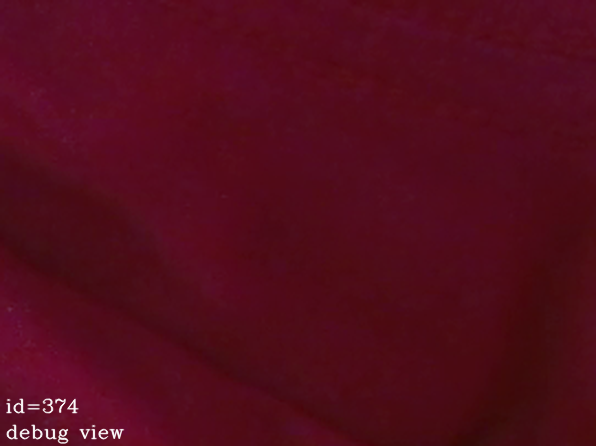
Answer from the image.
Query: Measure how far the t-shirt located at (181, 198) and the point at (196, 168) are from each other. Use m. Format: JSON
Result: {"answer_m": 0.003}
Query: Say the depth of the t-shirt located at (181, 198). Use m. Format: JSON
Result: {"answer_m": 0.090}
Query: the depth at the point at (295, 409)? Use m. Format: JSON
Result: {"answer_m": 0.092}
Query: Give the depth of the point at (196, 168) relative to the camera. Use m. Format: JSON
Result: {"answer_m": 0.089}
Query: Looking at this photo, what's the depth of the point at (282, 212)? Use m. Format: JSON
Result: {"answer_m": 0.089}
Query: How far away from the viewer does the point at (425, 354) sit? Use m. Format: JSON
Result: {"answer_m": 0.089}
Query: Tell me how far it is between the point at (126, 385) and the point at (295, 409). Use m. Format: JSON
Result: {"answer_m": 0.017}
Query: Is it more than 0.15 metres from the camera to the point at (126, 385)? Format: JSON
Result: {"answer": false}
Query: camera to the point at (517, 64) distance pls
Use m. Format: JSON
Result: {"answer_m": 0.082}
